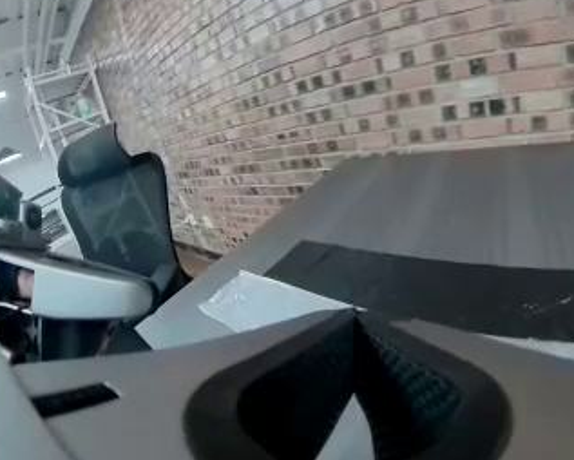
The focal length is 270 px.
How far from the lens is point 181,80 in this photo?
1327mm

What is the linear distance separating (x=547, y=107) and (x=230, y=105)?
4.009 ft

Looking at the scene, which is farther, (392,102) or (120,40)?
(120,40)

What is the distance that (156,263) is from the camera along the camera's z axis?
0.986 m

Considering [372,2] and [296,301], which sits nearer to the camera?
[296,301]

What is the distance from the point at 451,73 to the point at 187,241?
7.736ft

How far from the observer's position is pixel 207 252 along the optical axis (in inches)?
89.93

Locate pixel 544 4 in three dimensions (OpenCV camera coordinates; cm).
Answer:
(57.8, -50.5, 30.5)

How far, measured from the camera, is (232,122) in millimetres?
1233

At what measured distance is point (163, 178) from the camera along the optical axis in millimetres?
912

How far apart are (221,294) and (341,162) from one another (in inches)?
24.68

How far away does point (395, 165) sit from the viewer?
0.720 meters

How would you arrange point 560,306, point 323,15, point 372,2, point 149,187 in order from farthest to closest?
point 149,187 → point 323,15 → point 372,2 → point 560,306

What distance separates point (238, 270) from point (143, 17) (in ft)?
5.534

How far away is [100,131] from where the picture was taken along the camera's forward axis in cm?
87.5

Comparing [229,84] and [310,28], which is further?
[229,84]

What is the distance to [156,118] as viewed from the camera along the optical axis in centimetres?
171.7

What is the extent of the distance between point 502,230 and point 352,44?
68.7 cm

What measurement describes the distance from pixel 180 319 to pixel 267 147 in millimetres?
878

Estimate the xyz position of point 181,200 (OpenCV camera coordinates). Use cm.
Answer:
(-79.3, -20.4, 206.5)

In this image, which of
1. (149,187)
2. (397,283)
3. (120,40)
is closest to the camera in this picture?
(397,283)

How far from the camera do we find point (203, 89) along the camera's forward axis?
49.19 inches

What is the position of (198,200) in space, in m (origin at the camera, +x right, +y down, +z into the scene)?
(-0.608, -0.189, 1.883)
